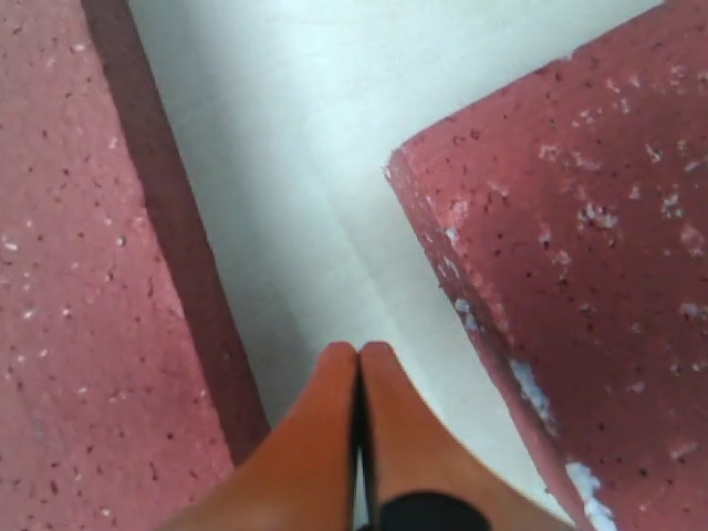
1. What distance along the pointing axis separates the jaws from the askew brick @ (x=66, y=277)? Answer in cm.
I'd say 0.8 centimeters.
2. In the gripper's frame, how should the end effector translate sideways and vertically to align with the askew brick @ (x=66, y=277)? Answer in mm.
Move 63 millimeters to the left and 23 millimeters up.
